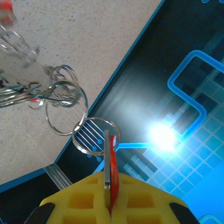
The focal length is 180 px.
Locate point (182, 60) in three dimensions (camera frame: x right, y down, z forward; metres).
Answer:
(0.204, -0.150, 0.535)

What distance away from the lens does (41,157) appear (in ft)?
1.97

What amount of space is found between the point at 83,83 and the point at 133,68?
195mm

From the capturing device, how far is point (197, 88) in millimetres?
521

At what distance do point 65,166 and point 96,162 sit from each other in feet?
0.50

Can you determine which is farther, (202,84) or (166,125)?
(166,125)

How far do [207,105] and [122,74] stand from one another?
27.8 centimetres

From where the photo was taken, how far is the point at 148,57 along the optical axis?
0.58 metres

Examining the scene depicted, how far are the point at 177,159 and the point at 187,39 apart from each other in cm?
35.2

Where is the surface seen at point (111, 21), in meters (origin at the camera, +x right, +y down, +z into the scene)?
(-0.002, -0.202, 0.408)

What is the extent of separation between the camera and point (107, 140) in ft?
0.27

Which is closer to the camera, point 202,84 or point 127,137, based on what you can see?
point 202,84

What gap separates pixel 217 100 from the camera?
500 mm

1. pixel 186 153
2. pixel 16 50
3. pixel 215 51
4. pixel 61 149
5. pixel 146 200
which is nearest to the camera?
pixel 146 200

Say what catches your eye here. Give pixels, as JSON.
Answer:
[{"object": "red-tagged key", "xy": [111, 180]}]

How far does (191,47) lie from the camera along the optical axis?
0.52 meters

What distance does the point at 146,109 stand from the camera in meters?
0.59

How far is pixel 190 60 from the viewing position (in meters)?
0.52
